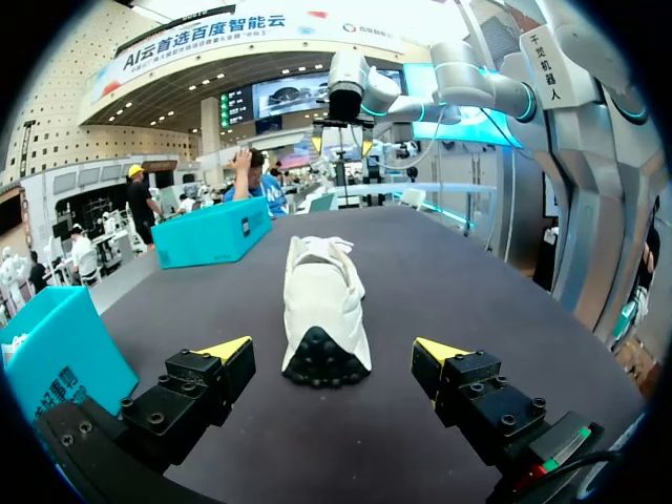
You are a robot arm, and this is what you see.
Depth comparison of the point at 235,277 and the point at 337,435: the farther is the point at 235,277.
The distance from the camera to the point at 382,179 is 322.8 cm.
The point at 418,130 appears at a camera distance of 133.2 cm.
The nearer to the camera, of the point at 428,435 and the point at 279,205, is the point at 428,435.
The direct distance between the point at 337,435 and the point at 418,130 works out to 170.4 cm.
The point at 327,265 sits 17.7 cm from the camera.
